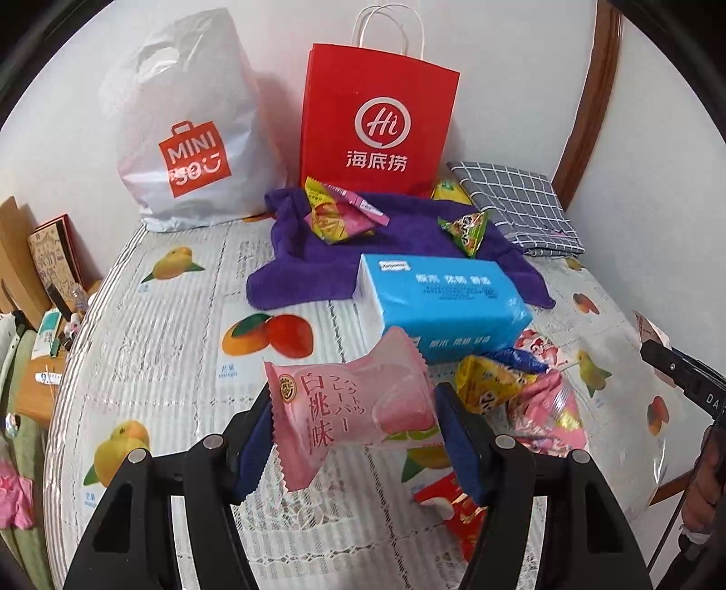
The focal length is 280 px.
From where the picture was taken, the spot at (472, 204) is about 45.8 cm away.
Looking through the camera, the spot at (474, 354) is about 24.4 cm away.
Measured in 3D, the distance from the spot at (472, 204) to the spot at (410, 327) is 37.7 cm.
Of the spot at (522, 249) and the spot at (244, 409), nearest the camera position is the spot at (244, 409).
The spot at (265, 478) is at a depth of 15.5 cm.
